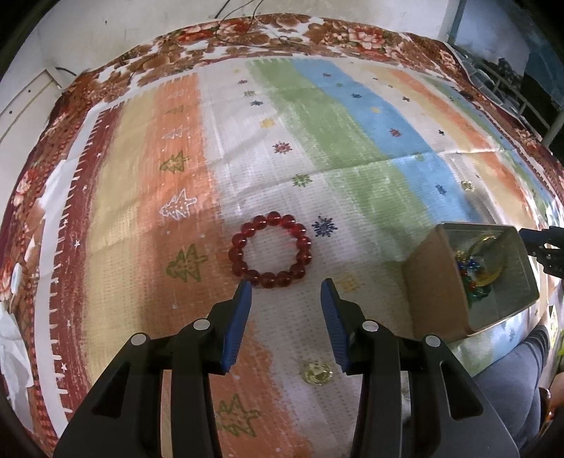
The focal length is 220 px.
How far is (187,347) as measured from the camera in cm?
6.2

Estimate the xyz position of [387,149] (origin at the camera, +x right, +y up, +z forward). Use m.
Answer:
(0.144, 0.118, 0.267)

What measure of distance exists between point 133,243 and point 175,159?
0.388 feet

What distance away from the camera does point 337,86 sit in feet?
1.16

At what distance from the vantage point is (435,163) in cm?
26.6

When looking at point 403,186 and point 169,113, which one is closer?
point 403,186

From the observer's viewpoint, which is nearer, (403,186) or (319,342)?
(319,342)

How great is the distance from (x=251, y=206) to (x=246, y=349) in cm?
13.2

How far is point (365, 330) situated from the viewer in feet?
0.24

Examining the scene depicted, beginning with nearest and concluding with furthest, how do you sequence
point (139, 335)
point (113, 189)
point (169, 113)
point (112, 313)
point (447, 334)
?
point (139, 335), point (447, 334), point (112, 313), point (113, 189), point (169, 113)

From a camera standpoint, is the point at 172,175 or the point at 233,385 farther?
the point at 172,175

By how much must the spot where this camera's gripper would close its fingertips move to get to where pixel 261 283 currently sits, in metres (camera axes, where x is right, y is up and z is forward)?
(-0.020, -0.007, 0.044)

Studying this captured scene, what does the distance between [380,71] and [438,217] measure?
0.51 metres

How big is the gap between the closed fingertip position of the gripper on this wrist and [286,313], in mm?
45

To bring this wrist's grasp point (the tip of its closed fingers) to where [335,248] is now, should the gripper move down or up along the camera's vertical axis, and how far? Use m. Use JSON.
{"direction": "up", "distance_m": 0.020}

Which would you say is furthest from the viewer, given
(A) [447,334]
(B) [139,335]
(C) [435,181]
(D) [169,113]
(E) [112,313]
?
(D) [169,113]

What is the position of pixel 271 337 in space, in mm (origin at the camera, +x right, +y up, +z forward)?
(-11, -81, 154)

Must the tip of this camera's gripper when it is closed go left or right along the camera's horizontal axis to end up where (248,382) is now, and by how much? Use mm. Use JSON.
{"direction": "left", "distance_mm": 28}

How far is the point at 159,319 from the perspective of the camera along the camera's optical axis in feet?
0.50

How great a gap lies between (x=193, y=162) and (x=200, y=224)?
0.09m

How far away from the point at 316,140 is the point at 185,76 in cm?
38.3

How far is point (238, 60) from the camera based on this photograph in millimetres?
408

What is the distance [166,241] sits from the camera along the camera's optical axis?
0.19 m

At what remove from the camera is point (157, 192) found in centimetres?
21.4

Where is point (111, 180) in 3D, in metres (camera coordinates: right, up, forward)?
(-0.244, 0.073, 0.224)

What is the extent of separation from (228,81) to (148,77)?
0.937 feet

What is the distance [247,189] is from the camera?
0.22 m
